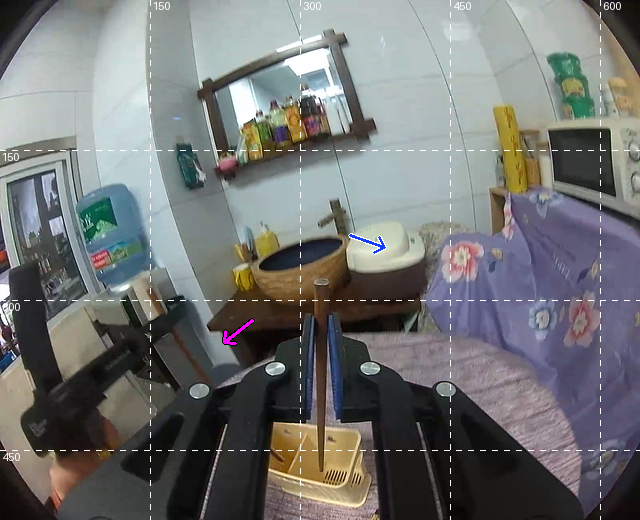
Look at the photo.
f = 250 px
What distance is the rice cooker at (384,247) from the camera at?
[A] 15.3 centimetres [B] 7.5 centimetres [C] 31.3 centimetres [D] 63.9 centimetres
D
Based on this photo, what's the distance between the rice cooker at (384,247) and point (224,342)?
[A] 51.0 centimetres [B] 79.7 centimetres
B
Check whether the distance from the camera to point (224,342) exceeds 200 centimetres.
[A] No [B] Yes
A
